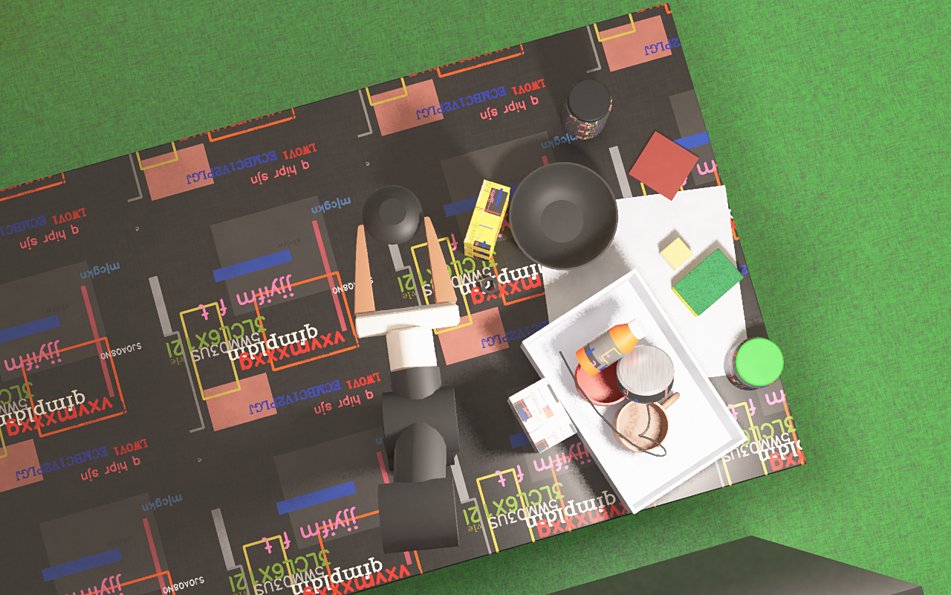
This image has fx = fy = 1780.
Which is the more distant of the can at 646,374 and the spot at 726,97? The spot at 726,97.
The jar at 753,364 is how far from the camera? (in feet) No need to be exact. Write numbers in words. Nine feet.
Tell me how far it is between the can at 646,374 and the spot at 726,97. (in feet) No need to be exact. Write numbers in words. Four feet.
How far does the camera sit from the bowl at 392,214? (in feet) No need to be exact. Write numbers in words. Eight feet.
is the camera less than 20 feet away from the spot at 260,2 Yes.
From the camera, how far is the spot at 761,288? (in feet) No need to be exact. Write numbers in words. Twelve feet.
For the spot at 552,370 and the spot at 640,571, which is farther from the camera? The spot at 640,571.
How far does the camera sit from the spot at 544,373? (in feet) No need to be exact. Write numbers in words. Nine feet.
